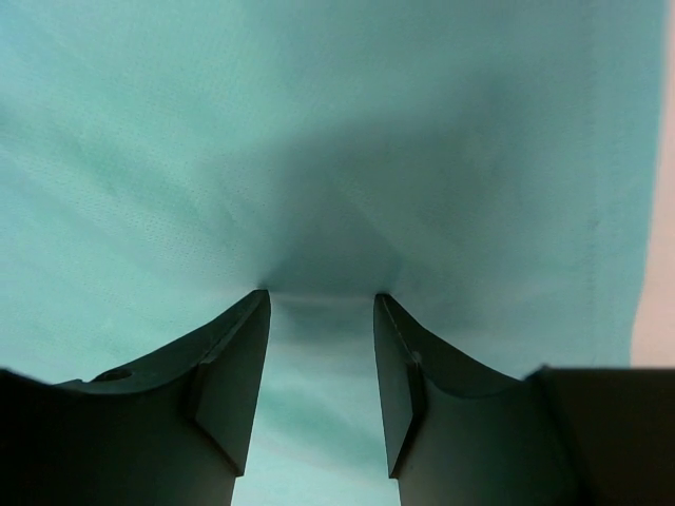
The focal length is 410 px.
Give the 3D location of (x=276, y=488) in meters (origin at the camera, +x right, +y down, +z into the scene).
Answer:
(-0.038, 0.142, 0.254)

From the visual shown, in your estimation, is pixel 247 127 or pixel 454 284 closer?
pixel 247 127

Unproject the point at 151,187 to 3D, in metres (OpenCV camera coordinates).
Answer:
(-0.062, -0.024, 0.137)

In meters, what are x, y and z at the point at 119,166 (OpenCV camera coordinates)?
(-0.071, -0.030, 0.133)

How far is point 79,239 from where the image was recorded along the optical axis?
152 mm

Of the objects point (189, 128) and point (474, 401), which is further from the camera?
point (189, 128)

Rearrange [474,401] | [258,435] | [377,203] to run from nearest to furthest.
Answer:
[474,401]
[377,203]
[258,435]

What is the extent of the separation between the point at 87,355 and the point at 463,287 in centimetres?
17.3

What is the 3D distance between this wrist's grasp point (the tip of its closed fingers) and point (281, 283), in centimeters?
1.8

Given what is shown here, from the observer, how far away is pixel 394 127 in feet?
0.39

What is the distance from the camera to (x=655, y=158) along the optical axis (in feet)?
0.38

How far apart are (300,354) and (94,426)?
132 mm

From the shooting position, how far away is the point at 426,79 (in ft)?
0.36

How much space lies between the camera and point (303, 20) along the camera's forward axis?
0.10 m

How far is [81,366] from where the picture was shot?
0.650 feet

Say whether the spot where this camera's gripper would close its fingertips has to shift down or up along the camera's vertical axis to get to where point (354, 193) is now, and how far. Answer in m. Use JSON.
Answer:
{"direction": "up", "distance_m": 0.038}

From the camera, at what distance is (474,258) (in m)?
0.14

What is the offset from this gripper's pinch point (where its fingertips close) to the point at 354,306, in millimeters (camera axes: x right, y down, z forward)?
(13, 2, 10)

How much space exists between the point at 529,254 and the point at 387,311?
2.18 inches

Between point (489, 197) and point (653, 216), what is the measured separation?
0.05m

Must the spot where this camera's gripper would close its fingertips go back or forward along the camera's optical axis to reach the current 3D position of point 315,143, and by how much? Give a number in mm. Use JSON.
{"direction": "back", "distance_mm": 26}

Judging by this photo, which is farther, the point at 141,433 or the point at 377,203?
the point at 377,203

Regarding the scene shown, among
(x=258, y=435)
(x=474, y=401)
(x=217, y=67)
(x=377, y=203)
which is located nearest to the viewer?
(x=474, y=401)

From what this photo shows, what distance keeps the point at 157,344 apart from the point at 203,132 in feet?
0.34

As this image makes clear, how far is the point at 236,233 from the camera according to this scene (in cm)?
14.5

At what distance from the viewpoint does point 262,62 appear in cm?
11.1

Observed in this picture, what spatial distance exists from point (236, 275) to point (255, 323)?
3.3cm
